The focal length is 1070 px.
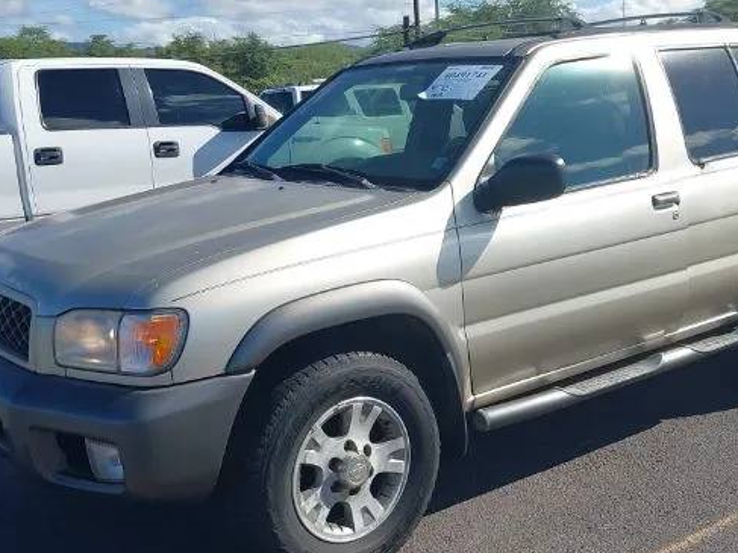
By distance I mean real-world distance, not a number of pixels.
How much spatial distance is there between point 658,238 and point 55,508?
9.04ft

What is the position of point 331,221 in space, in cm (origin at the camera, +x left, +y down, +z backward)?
(13, -19, -367)

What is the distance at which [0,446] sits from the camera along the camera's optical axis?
11.9 ft

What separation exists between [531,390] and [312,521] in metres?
1.10

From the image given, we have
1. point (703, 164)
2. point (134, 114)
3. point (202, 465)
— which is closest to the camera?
point (202, 465)

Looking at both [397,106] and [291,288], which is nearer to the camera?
[291,288]

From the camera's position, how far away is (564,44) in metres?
4.45

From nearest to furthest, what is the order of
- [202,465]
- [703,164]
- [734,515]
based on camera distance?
[202,465]
[734,515]
[703,164]

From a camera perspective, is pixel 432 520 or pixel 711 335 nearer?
pixel 432 520

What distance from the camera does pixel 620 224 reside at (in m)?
4.33

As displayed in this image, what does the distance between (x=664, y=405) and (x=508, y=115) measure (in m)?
2.01

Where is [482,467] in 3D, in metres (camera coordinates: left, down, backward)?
(-0.50, 0.84, -4.68)

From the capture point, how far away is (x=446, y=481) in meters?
4.56

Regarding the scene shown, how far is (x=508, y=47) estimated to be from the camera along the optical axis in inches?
176

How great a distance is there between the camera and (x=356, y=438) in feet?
11.9

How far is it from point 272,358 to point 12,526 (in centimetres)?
155

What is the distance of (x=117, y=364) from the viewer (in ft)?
10.9

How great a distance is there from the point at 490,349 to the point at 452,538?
72cm

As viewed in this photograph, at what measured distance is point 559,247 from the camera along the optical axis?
4127 mm

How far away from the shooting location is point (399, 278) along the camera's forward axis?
369cm

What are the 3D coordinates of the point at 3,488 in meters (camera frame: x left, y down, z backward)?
(1.57, 0.91, -4.72)

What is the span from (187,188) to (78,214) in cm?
49

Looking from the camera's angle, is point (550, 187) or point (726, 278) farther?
point (726, 278)
